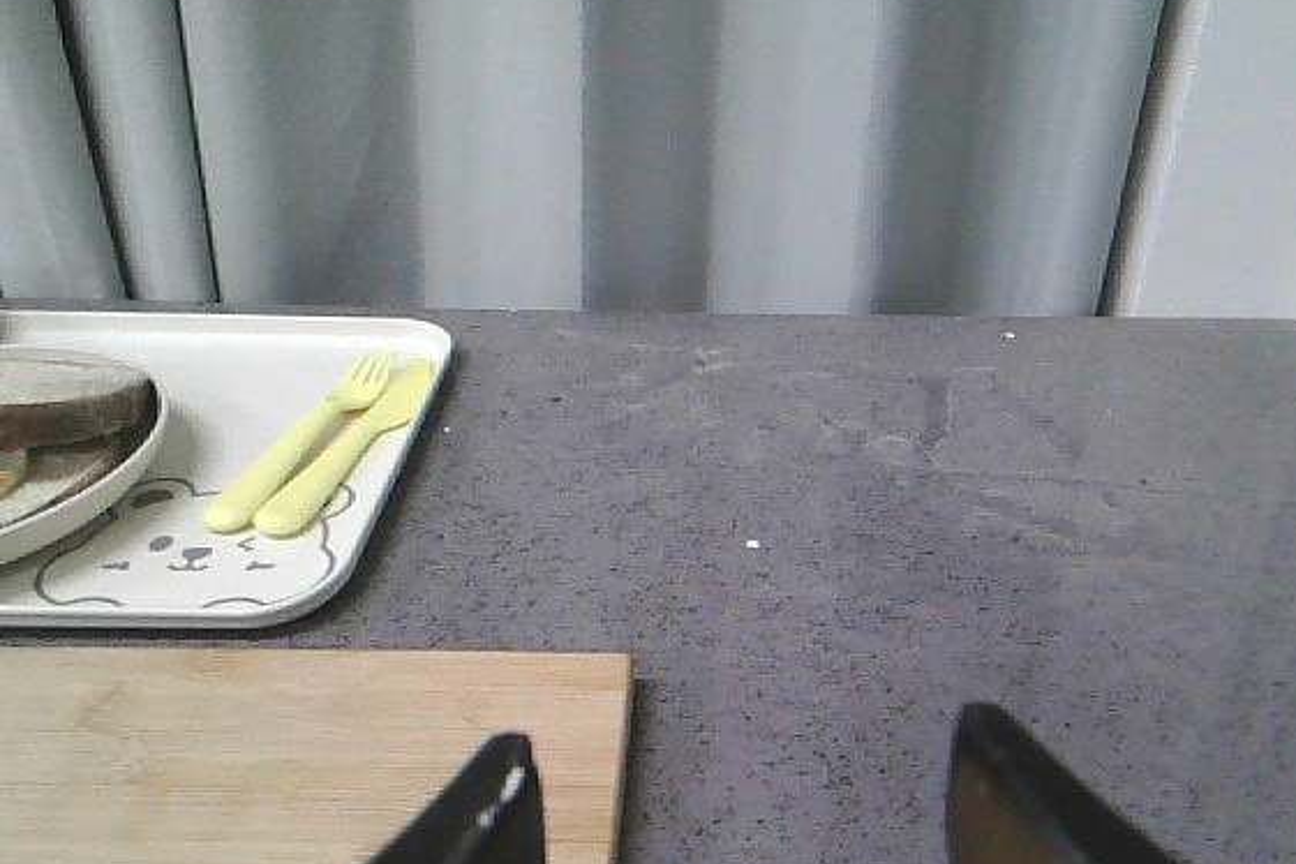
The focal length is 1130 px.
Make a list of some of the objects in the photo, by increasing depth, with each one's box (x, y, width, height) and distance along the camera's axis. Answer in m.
- brown bread sandwich: [0, 349, 157, 178]; 0.471 m
- white plate: [0, 383, 169, 181]; 0.485 m
- yellow plastic fork: [203, 353, 192, 181]; 0.486 m
- yellow plastic knife: [252, 360, 182, 178]; 0.489 m
- white tray: [0, 310, 450, 318]; 0.593 m

